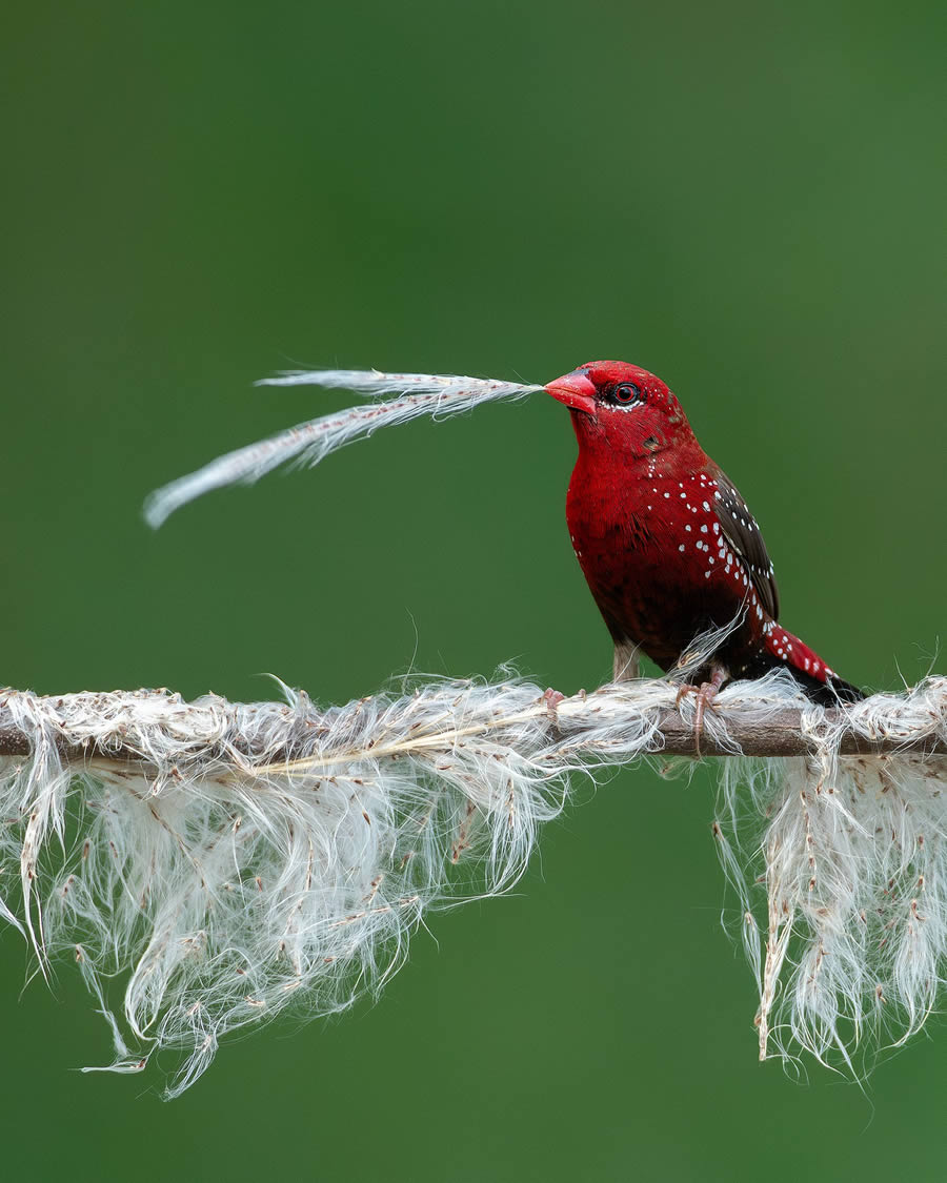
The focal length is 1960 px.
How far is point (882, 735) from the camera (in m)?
0.363
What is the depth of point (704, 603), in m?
0.422
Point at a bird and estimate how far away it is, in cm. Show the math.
Position in the image: (672, 542)
Endpoints: (577, 368), (818, 701)
Size in the image = √((818 − 577)² + (701 − 368)²) = 411 px
Physical size ≈ 8.8 cm
Distance = focal length × physical size / size in the image = 1960 × 8.8 / 411 = 42.0 cm
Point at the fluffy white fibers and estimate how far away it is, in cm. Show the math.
Position in the image: (333, 424)
Endpoints: (144, 505), (539, 388)
Size in the image = √((539 − 144)² + (505 − 388)²) = 412 px
Physical size ≈ 7.7 cm
Distance = focal length × physical size / size in the image = 1960 × 7.7 / 412 = 36.6 cm
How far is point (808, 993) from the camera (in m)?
0.388
